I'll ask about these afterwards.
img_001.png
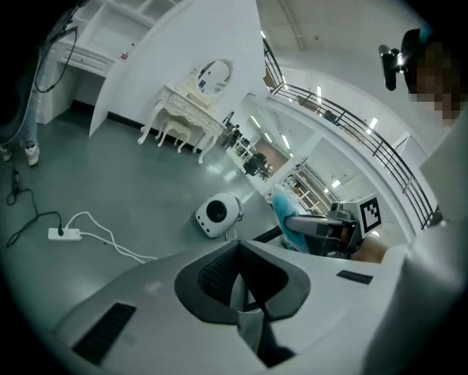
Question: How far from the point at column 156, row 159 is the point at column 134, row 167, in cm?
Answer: 33.2 cm

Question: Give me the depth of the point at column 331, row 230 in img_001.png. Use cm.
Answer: 15.2 cm

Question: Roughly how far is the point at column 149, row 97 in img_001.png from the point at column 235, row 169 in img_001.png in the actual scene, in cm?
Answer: 262.8 cm

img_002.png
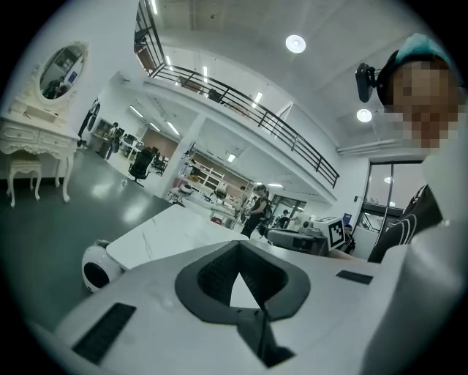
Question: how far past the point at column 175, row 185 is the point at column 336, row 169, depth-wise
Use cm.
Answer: 78.5 cm

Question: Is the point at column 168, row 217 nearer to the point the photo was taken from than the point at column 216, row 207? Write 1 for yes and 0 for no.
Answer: 1

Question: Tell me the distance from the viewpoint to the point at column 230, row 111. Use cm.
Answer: 250.1 cm

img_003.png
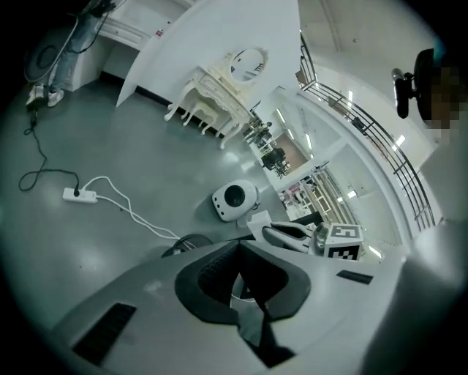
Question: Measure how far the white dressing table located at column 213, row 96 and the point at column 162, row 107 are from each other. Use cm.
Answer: 77.8 cm

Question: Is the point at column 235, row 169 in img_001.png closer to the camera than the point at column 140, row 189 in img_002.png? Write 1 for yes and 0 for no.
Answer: 0

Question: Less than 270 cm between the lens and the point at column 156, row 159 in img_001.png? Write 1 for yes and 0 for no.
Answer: 1

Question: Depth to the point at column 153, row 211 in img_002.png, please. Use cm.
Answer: 176.0 cm

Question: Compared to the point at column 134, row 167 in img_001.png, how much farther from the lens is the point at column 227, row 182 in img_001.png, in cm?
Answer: 135.2 cm

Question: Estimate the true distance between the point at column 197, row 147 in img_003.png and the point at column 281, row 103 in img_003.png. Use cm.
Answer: 541.8 cm

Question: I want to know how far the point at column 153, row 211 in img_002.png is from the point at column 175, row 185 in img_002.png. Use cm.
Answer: 139.0 cm

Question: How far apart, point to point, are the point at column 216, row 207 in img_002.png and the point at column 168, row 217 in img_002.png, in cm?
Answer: 257.1 cm

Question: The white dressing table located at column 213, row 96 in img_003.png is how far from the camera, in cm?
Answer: 108.5 cm

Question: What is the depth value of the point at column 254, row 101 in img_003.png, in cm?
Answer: 164.4 cm

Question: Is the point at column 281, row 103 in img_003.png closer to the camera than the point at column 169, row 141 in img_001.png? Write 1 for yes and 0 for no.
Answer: 0

